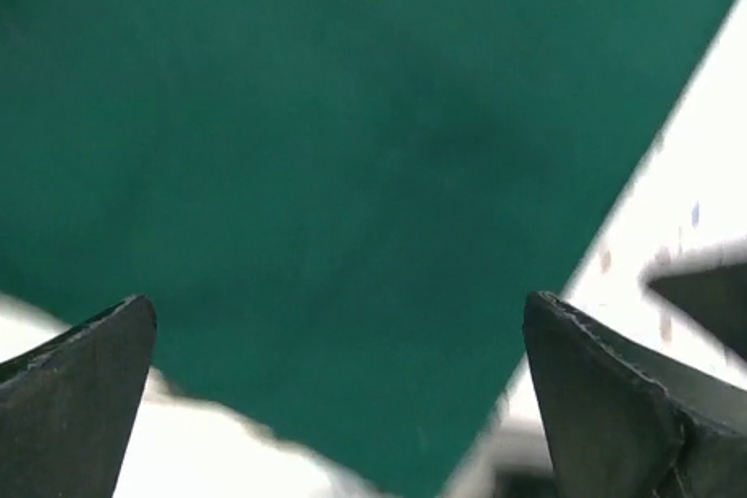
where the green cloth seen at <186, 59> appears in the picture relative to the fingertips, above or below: Above
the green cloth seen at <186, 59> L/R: Left
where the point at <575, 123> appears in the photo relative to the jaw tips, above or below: Above
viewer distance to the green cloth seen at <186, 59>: 33 centimetres
